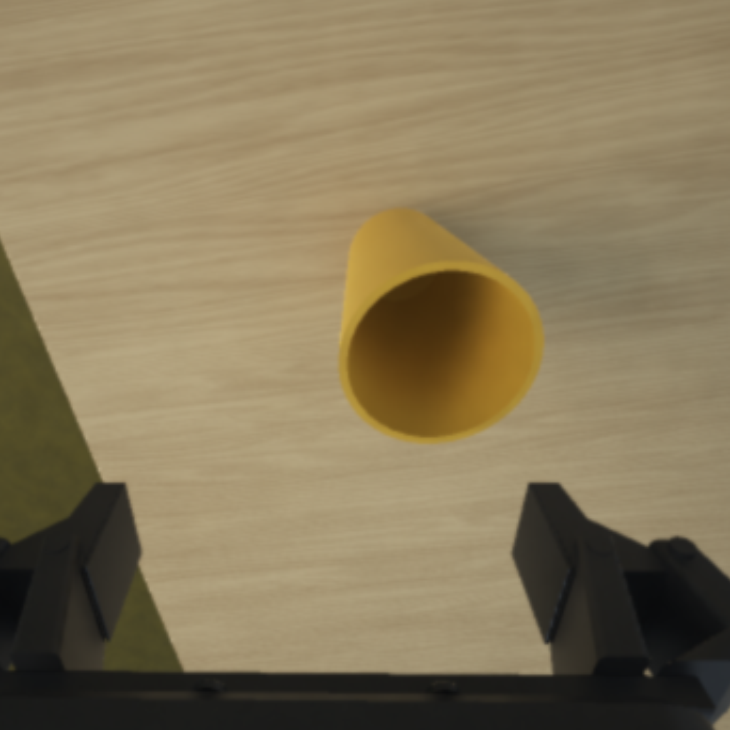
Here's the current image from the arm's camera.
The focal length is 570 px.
- the cup @ x=432, y=334 left-right offset relative to the gripper: 0.050 m right
- finger-to-spot at x=366, y=80 gap: 0.208 m
- the spot at x=585, y=62 side-to-side offset relative to the gripper: 0.112 m right
- remaining stroke from fingertips to the cup @ x=432, y=334: 0.148 m
